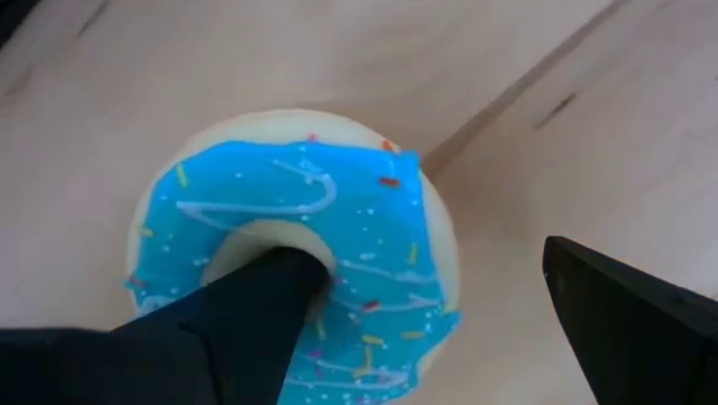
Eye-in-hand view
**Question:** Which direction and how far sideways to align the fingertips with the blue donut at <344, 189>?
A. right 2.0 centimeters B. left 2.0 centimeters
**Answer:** B.

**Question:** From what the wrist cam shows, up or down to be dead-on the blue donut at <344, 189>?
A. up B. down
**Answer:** A.

